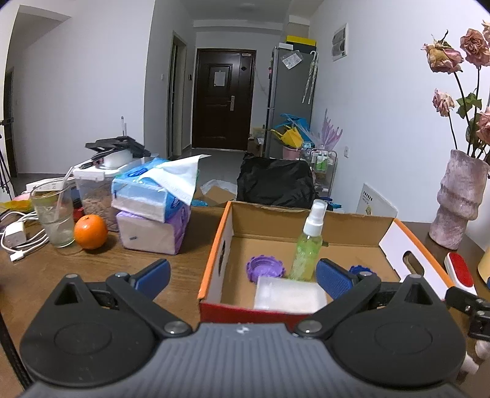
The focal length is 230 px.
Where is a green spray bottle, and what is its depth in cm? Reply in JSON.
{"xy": [310, 241], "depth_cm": 27.2}
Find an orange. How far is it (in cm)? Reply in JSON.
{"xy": [91, 228], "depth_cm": 31.8}
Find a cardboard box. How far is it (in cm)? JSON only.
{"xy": [378, 243], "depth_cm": 41.1}
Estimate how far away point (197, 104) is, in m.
4.235
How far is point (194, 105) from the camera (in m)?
4.239
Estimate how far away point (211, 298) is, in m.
0.223
